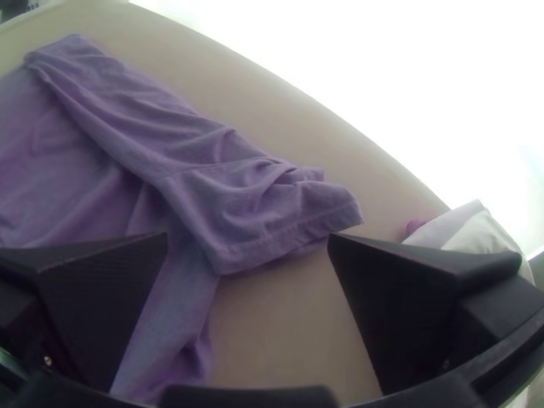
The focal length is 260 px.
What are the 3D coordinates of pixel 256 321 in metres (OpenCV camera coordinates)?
(-0.012, 0.103, 0.210)

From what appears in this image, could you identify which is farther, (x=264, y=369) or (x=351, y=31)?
(x=351, y=31)

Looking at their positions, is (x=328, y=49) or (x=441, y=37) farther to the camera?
(x=328, y=49)

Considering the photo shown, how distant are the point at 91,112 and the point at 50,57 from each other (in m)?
0.214

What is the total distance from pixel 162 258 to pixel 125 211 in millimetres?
146

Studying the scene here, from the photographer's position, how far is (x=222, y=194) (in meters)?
0.209

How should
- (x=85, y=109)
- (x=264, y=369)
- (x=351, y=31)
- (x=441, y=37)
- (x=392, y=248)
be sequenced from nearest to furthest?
(x=392, y=248) → (x=264, y=369) → (x=85, y=109) → (x=441, y=37) → (x=351, y=31)

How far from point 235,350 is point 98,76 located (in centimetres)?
39.7

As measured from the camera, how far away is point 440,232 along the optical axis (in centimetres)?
24.1

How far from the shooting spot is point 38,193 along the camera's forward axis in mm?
188

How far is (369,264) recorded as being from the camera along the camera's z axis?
0.255 ft

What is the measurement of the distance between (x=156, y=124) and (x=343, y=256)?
0.255 m

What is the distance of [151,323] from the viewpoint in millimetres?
176

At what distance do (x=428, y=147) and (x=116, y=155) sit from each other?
0.626m

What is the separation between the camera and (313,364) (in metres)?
0.203

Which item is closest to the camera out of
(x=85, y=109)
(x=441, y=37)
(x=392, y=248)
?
(x=392, y=248)

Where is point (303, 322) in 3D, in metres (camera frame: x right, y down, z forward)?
(0.030, 0.110, 0.221)

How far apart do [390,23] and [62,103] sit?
2.028 ft

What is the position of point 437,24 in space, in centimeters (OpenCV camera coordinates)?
(35.1, -34.5, 35.2)

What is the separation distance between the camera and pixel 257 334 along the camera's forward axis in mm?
204

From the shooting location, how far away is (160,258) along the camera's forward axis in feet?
0.320

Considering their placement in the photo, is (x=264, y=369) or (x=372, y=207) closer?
(x=264, y=369)

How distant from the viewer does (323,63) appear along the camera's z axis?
1.763 feet
